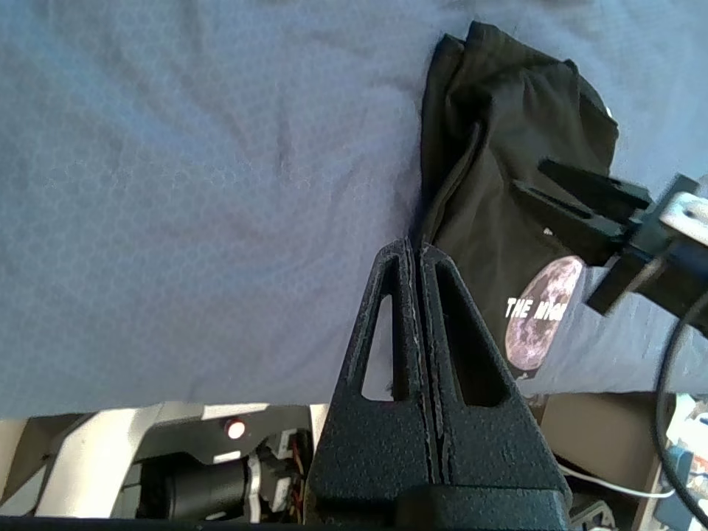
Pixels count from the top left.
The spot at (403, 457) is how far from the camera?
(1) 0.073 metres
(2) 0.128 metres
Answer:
1
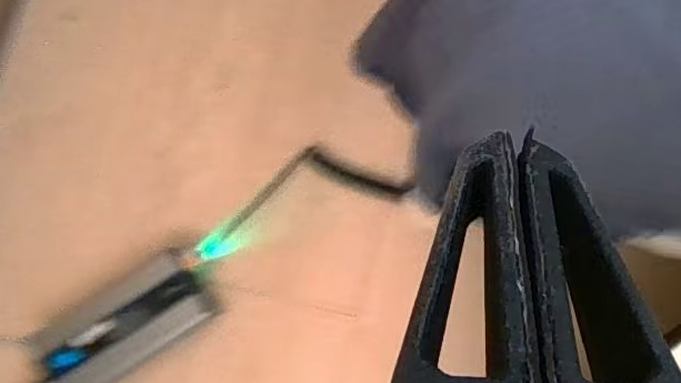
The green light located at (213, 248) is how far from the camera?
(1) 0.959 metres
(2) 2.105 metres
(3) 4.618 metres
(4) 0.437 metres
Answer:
1
